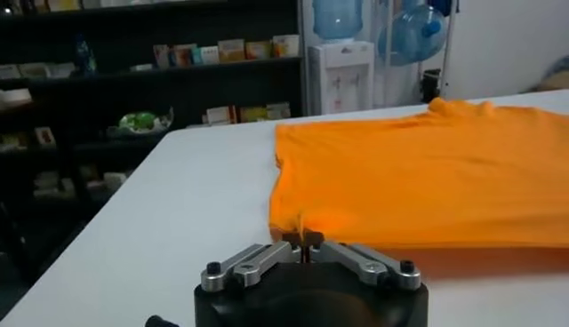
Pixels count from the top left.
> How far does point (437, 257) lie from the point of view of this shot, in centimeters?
25.6 centimeters.
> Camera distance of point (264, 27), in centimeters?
173.7 centimeters.
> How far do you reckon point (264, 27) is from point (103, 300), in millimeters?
1762 millimeters.
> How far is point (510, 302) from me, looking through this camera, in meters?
0.210 meters.
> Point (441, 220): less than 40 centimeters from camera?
Yes.
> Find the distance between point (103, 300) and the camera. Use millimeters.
245 millimeters.
